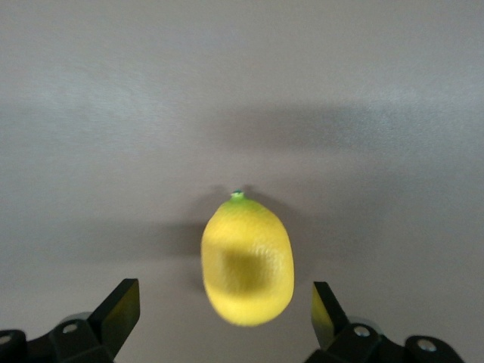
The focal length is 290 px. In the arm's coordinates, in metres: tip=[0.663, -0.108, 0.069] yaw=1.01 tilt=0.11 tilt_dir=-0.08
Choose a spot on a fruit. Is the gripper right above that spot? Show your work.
Fruit: pixel (248, 262)
Spot straight below the gripper: (226, 278)
Gap right in the picture ≈ 0.014 m
Gap up in the picture ≈ 0.010 m
Picture right, in the arm's axes = (cos(yaw), sin(yaw)) = (cos(1.01), sin(1.01)) = (0.532, 0.847)
Picture up, in the arm's axes = (-sin(yaw), cos(yaw)) = (-0.847, 0.532)
Move = gap right × picture right + gap up × picture up = 0.014 × (0.532, 0.847) + 0.010 × (-0.847, 0.532) = (-0.001, 0.017) m
Goal = tip + move = (0.663, -0.108) + (-0.001, 0.017) = (0.662, -0.091) m
Distance to move = √((-0.001)² + 0.017²) = 0.017 m
Lined up (within 0.02 m)? 0.017 < 0.02, so yes
